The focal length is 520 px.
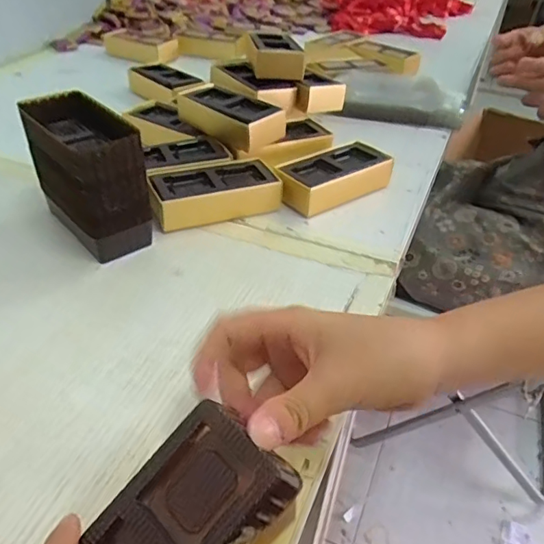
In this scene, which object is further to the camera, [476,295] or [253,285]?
[476,295]

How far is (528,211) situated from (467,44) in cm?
56.8

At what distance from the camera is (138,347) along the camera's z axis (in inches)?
13.99

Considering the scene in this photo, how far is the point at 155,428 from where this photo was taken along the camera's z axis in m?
0.301

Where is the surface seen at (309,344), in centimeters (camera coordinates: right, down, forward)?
(1.8, 3.4, 24.3)

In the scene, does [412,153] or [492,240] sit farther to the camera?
[492,240]

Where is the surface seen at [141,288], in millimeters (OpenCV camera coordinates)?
(-102, 13, 405)

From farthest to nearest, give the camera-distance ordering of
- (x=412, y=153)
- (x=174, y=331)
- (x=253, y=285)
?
(x=412, y=153)
(x=253, y=285)
(x=174, y=331)

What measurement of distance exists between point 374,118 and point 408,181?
0.542ft

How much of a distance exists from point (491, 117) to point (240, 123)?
1326mm

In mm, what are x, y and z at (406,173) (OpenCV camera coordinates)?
(148, -108, 566)

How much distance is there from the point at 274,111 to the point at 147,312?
26.5 cm

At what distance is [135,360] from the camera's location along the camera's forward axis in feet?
1.133

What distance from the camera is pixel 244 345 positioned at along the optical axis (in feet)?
0.836

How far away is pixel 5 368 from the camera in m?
0.334

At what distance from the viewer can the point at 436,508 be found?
102.3 cm

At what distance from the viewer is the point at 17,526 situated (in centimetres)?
25.6

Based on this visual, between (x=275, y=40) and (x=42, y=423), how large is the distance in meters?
0.515

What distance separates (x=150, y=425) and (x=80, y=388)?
57 millimetres

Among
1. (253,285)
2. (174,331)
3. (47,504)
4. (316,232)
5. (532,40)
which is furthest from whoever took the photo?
(532,40)

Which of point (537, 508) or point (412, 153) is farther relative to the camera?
point (537, 508)

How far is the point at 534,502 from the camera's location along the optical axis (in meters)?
1.025

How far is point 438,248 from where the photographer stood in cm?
79.6
